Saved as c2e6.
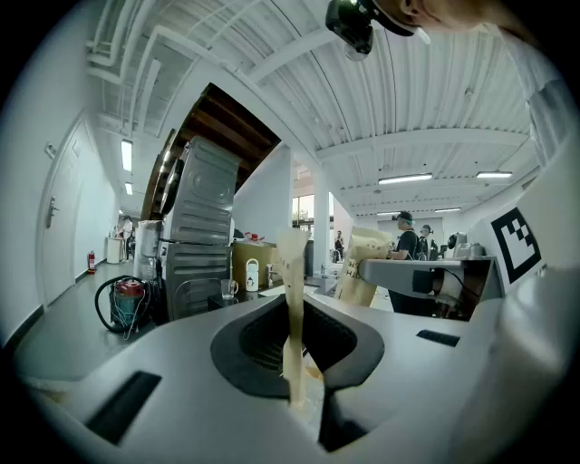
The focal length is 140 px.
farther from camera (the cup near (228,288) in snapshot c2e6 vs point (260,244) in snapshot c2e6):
point (260,244) in snapshot c2e6
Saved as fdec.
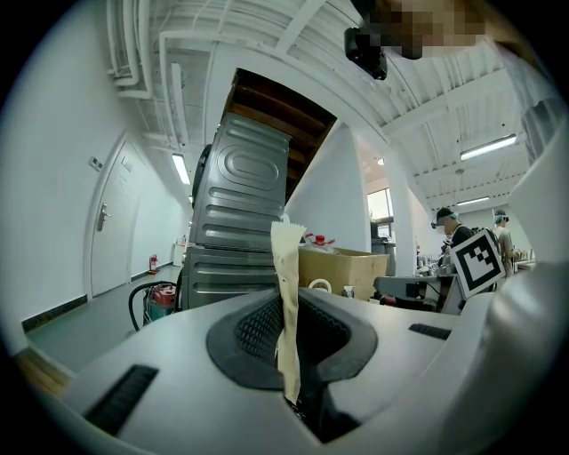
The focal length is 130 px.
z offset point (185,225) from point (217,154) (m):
3.36
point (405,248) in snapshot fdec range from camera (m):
1.41
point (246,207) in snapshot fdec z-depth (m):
0.68
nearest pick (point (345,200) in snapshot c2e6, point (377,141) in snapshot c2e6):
point (377,141) in snapshot c2e6
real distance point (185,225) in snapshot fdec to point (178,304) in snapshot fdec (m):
4.55
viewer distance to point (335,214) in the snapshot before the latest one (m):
4.51
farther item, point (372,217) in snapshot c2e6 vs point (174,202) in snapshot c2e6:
point (372,217) in snapshot c2e6
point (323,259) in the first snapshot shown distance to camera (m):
2.40
